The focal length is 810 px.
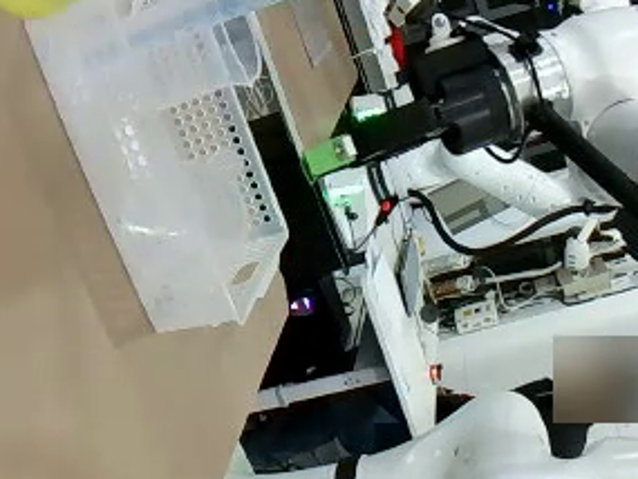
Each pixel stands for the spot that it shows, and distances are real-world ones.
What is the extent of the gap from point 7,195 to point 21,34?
0.14 metres

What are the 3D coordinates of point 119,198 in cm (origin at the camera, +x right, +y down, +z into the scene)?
(-14.7, -3.1, 58.7)

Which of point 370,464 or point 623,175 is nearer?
point 623,175

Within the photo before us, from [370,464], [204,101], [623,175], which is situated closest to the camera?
[623,175]

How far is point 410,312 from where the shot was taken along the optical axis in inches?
93.50

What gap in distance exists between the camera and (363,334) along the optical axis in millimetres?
2557

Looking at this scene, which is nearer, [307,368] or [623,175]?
[623,175]

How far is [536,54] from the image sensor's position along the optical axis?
2.122 feet

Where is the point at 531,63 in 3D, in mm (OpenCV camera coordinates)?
(173, -147, 642)

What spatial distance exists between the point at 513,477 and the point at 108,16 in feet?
1.86

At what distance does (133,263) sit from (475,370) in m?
4.37

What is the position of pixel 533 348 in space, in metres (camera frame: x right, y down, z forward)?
(1.297, 0.652, 4.756)

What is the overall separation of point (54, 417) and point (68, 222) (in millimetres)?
146

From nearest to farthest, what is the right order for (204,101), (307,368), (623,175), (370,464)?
(623,175) → (204,101) → (370,464) → (307,368)

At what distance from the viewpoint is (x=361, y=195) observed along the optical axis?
2.03 m

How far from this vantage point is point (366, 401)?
2419 millimetres

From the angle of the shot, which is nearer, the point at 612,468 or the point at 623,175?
the point at 623,175

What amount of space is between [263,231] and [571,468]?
395mm

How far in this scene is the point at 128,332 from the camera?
590mm

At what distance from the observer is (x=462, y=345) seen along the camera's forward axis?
5053 mm

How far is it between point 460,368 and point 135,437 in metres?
4.48

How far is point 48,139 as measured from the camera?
0.55 metres

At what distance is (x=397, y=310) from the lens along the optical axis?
222.0 centimetres
